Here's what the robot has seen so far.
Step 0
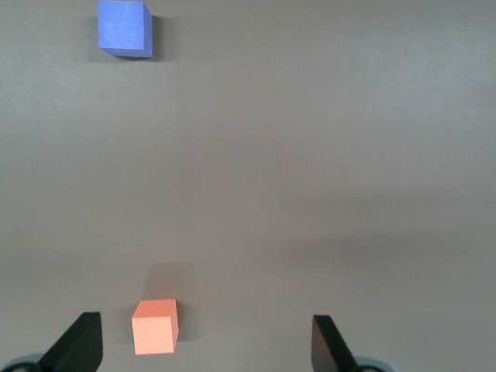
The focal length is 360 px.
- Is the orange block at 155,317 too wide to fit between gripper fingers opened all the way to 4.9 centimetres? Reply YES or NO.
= YES
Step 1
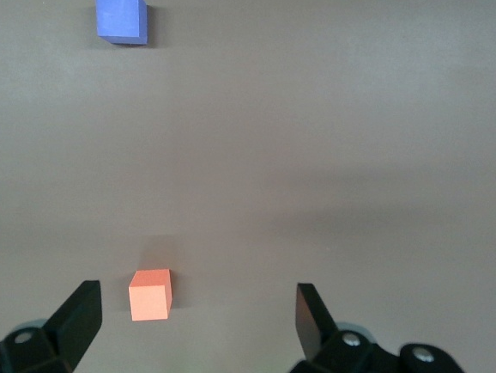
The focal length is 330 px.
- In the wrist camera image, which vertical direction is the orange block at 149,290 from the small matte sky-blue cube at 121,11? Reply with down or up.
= down
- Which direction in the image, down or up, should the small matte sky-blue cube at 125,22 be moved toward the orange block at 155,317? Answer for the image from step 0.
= down
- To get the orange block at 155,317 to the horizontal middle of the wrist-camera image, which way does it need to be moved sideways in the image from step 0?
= right
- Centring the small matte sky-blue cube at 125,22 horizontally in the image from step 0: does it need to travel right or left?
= right
